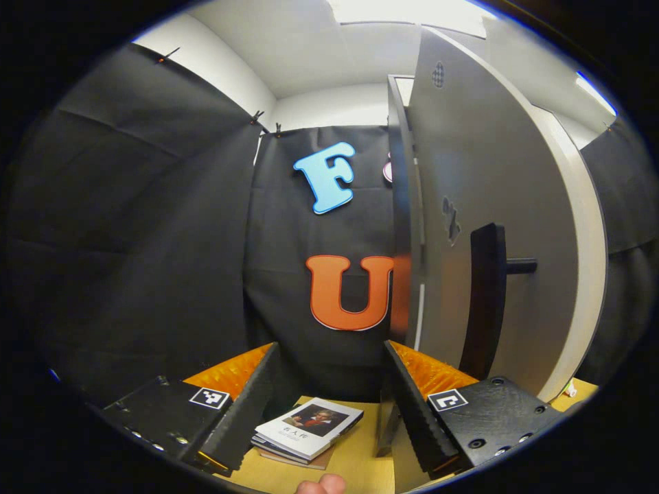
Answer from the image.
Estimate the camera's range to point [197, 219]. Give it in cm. Close to 54.9 cm.
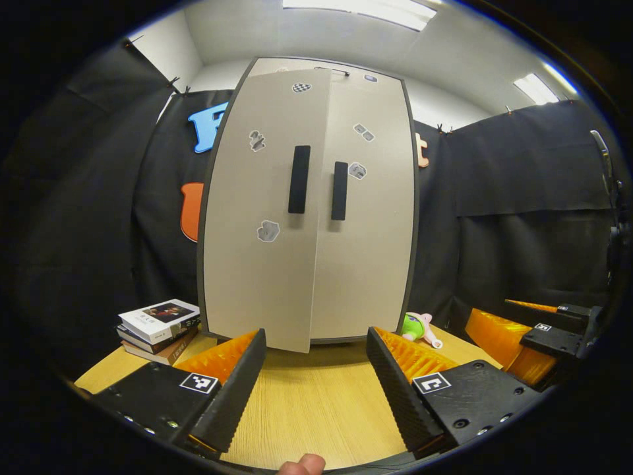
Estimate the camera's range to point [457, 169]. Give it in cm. Close to 104.4 cm.
